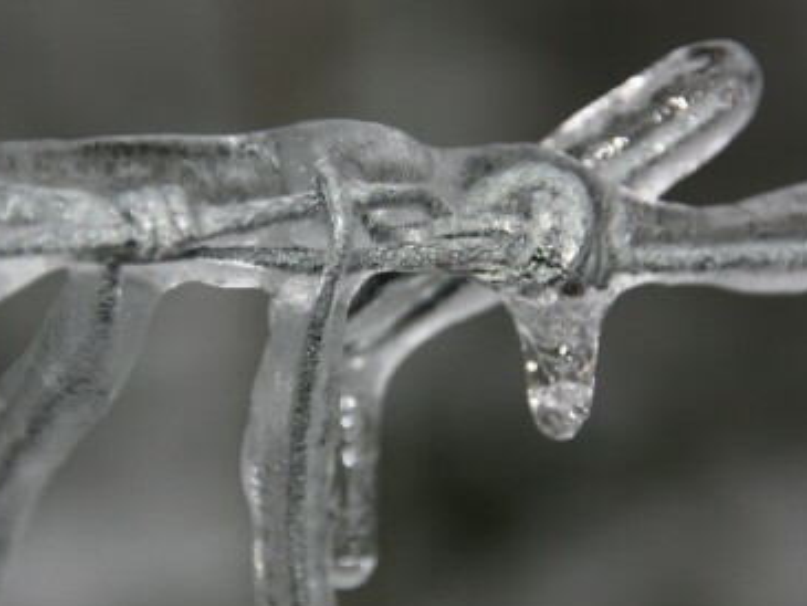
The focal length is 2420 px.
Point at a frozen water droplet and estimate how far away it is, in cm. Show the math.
Position in the image: (560, 357)
Opposite edges: (558, 299), (560, 439)
Apparent size = √((560 - 558)² + (439 - 299)²) = 140 px
Physical size ≈ 1.4 cm
Depth = focal length · physical size / apparent size = 2420 · 1.4 / 140 = 24.2 cm
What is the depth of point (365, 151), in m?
0.23
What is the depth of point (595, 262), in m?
0.24
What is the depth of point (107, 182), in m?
0.22
